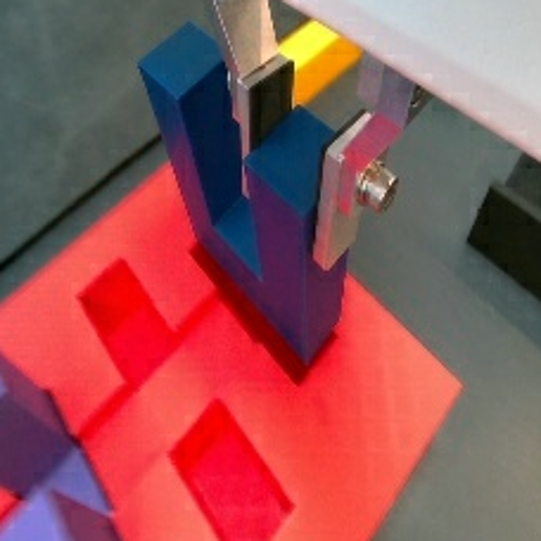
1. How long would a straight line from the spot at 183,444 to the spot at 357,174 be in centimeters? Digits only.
15.9
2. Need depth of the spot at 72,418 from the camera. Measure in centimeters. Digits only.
20.5
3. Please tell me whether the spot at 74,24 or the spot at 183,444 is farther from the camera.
spot at 74,24
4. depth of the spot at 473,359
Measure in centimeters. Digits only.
25.9
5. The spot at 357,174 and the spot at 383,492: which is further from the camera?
spot at 383,492
